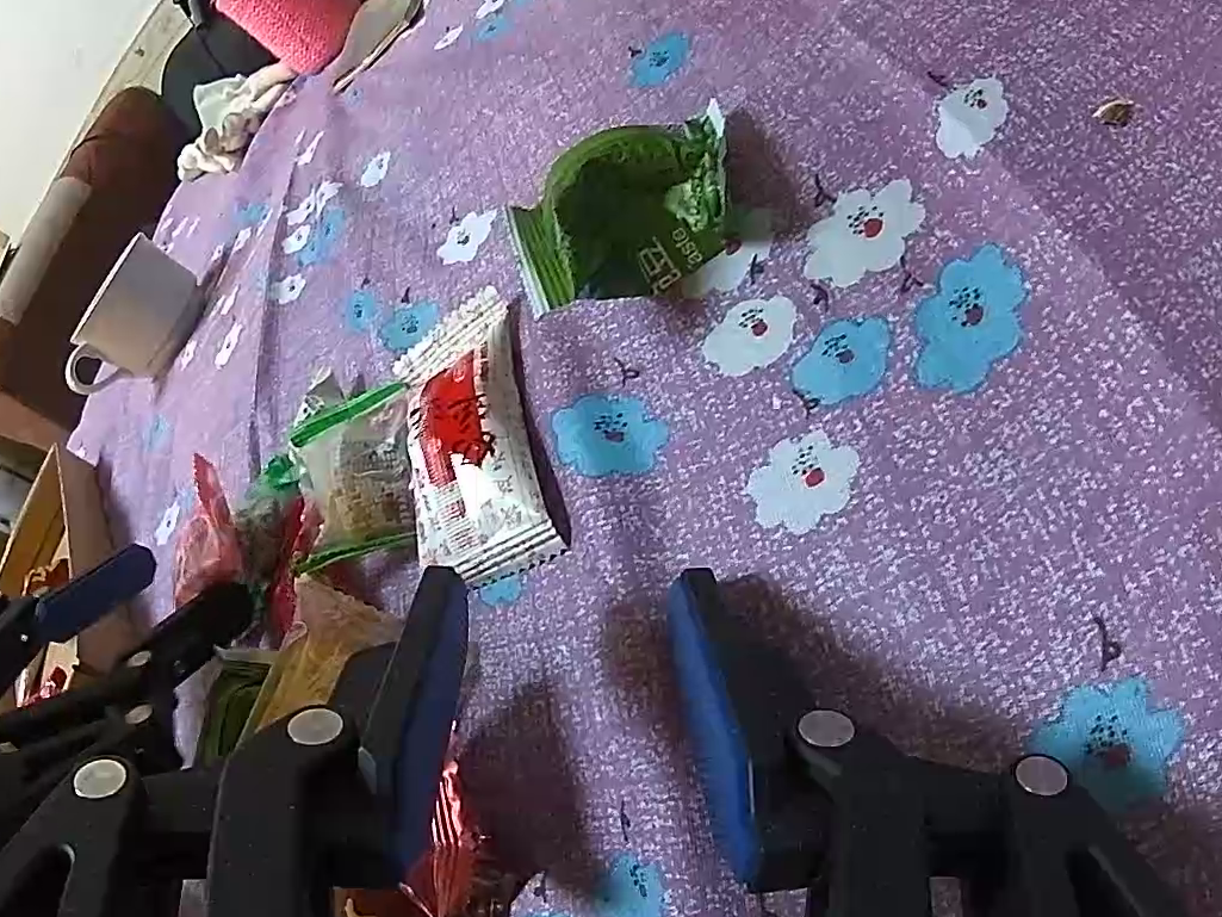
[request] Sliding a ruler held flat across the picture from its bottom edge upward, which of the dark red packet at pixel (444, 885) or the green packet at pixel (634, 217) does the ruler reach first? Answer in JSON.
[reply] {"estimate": "the dark red packet"}
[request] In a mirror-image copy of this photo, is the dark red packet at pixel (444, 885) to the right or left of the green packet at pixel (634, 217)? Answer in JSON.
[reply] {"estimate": "right"}
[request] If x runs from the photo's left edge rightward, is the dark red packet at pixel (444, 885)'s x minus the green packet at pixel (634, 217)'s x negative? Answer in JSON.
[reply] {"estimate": "yes"}
